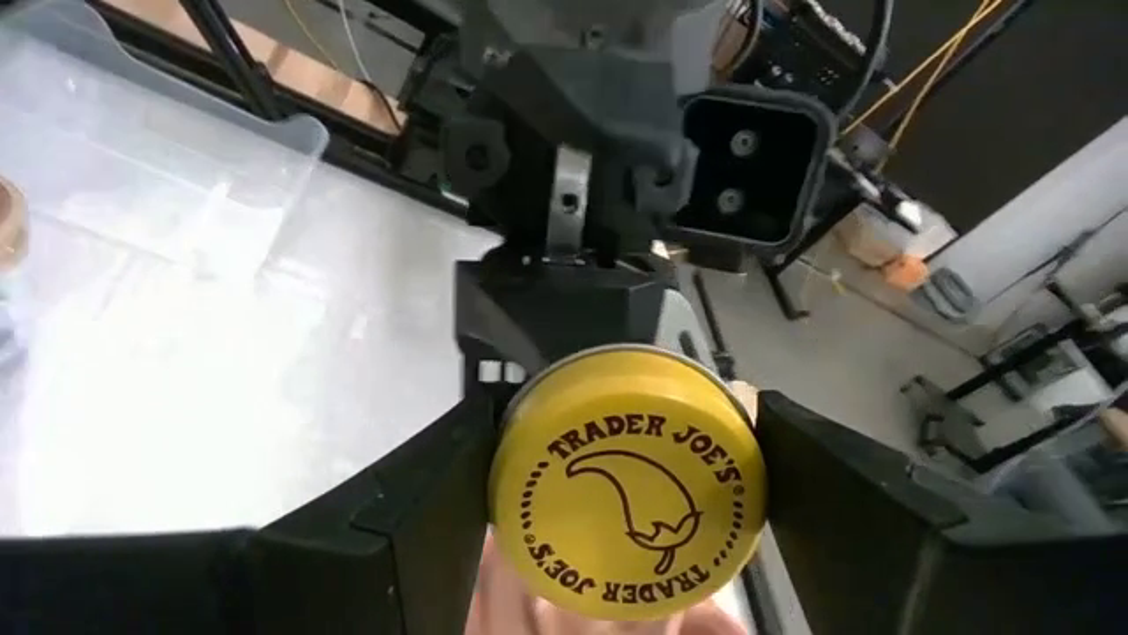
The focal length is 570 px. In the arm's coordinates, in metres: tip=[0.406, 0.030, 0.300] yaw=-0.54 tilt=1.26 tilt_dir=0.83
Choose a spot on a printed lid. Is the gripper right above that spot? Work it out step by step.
Printed lid: at (628, 477)
Spot straight below the gripper: (632, 416)
Error right in the picture ≈ -0.007 m
Error up in the picture ≈ -0.019 m
Picture right, in the arm's axes = (cos(yaw), sin(yaw)) = (cos(-0.54), sin(-0.54)) = (0.858, -0.514)
Picture up, in the arm's axes = (-sin(yaw), cos(yaw)) = (0.514, 0.858)
Move = error right × picture right + error up × picture up = -0.007 × (0.858, -0.514) + (-0.019) × (0.514, 0.858) = (-0.016, -0.013) m
New position = tip + move = (0.406, 0.030) + (-0.016, -0.013) = (0.390, 0.017) m
Distance to move = √((-0.016)² + (-0.013)²) = 0.021 m
Lined up (within 0.02 m)? 0.021 ≥ 0.02, so no
